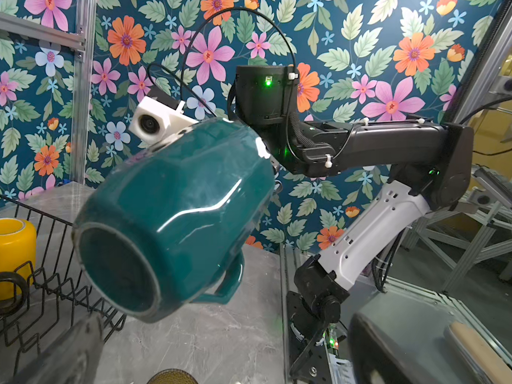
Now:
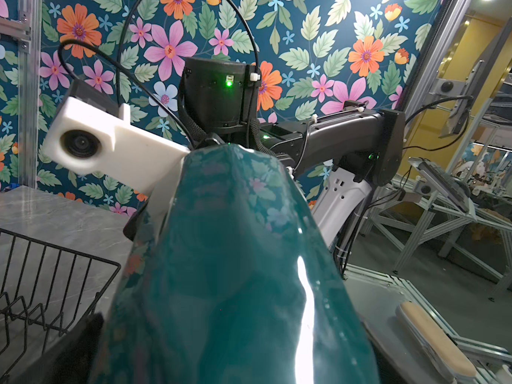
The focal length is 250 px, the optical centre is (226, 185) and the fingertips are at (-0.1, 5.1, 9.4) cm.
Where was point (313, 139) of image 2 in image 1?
[359, 137]
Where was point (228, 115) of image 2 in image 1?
[268, 108]
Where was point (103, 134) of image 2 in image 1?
[161, 119]
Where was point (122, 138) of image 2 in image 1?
[175, 123]
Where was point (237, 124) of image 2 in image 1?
[278, 116]
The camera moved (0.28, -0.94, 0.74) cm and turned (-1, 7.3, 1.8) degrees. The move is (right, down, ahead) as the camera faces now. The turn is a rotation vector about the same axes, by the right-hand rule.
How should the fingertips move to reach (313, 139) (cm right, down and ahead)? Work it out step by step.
In image 1: (359, 137)
Lens distortion: small
With the camera's turn undone = (359, 137) rotated by (1, -7.3, -1.8) degrees = (319, 132)
Shift in y = 132 - 139 = -7 px, too small to triangulate
Depth by eye ≈ 29.9 cm
Right of the camera ≈ 10.5 cm
Down from the camera ≈ -5.3 cm
Offset = (right, down, depth) - fingertips = (10.5, -5.3, 29.9) - (-0.1, 5.1, 9.4) = (10.6, -10.4, 20.5) cm
Would closing now pinch that exact spot? no
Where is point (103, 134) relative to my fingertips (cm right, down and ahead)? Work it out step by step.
In image 1: (161, 119)
Lens distortion: small, but non-square pixels can throw off triangulation
Depth by eye ≈ 15.2 cm
Right of the camera = (x - centre x) * depth / focal length = (103 - 226) * 15.2 / 250 = -7.5 cm
Down from the camera = (y - centre y) * depth / focal length = (134 - 185) * 15.2 / 250 = -3.1 cm
Offset = (right, down, depth) - fingertips = (-7.5, -3.1, 15.2) - (-0.1, 5.1, 9.4) = (-7.4, -8.2, 5.8) cm
Would closing now pinch that exact spot? no
